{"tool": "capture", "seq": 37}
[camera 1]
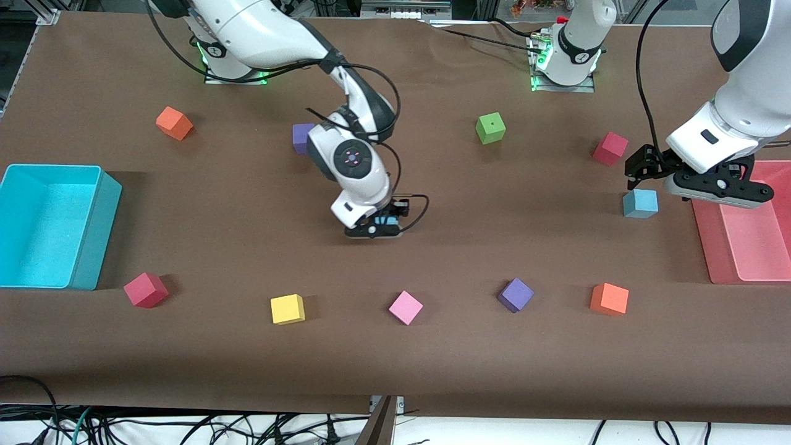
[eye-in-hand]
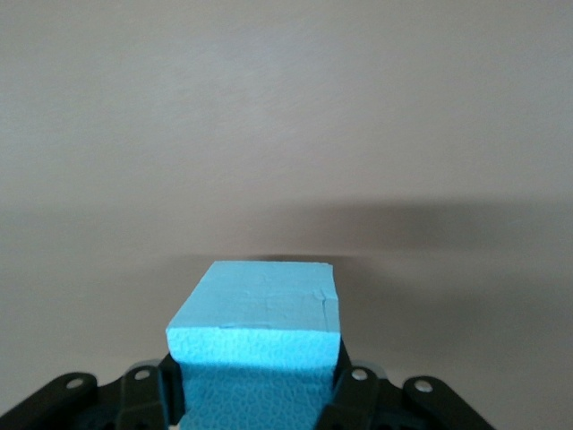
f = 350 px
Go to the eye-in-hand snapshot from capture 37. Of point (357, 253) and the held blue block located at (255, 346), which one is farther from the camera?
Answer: Point (357, 253)
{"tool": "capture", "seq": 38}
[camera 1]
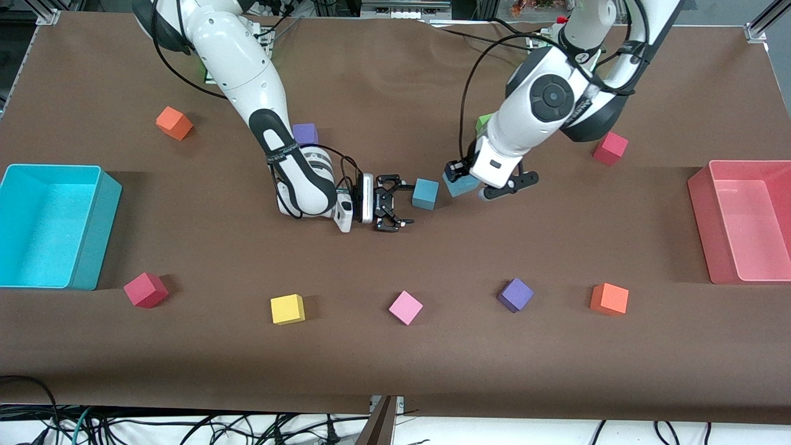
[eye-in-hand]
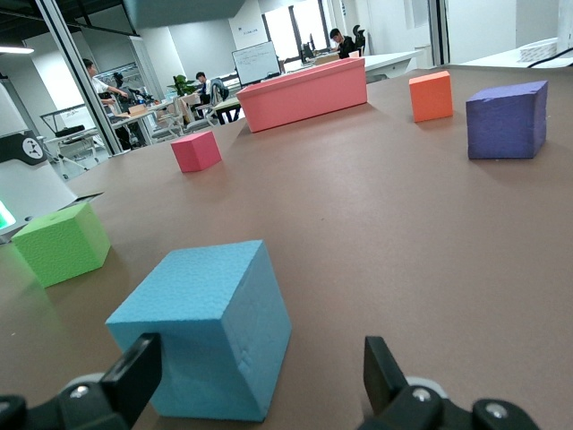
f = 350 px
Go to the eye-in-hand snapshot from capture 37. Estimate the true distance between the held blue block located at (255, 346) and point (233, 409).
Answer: Approx. 1.1 inches
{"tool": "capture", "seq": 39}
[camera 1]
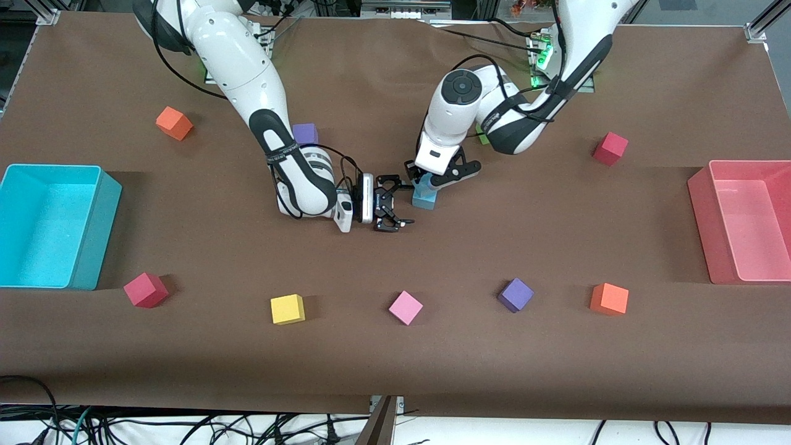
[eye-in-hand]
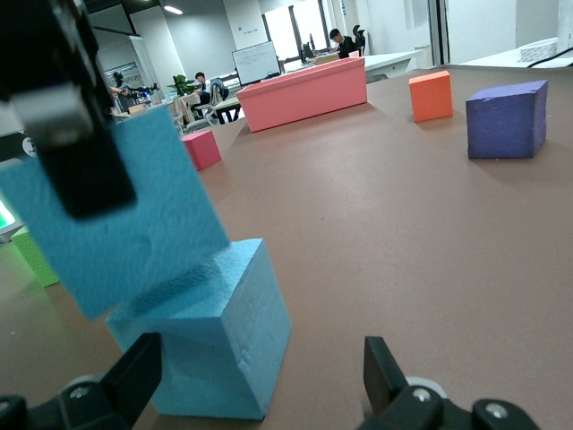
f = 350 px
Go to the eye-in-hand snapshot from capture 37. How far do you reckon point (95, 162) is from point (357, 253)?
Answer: Approx. 7.2 inches
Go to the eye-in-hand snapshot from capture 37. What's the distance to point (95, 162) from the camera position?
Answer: Approx. 9.1 inches
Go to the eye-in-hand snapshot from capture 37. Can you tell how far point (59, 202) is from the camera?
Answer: Approx. 9.5 inches
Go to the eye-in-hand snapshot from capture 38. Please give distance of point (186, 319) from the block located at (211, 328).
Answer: Approx. 0.4 inches
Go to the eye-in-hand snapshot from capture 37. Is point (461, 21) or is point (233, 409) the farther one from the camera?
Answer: Point (461, 21)
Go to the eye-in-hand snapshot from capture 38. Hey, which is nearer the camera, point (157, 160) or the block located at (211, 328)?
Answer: The block located at (211, 328)
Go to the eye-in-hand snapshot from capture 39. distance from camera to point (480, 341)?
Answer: Approx. 6.5 inches
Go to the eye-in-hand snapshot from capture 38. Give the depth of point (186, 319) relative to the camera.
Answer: Approx. 5.4 inches
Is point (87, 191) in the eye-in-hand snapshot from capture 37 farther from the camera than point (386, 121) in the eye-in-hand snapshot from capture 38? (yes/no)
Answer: No
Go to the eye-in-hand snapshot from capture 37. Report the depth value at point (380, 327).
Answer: Approx. 8.8 inches
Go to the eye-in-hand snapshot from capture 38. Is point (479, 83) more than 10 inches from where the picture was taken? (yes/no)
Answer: Yes
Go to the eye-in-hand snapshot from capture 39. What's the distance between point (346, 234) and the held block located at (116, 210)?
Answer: Approx. 8.0 inches
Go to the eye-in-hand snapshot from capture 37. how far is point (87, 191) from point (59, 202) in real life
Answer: Approx. 0.9 inches
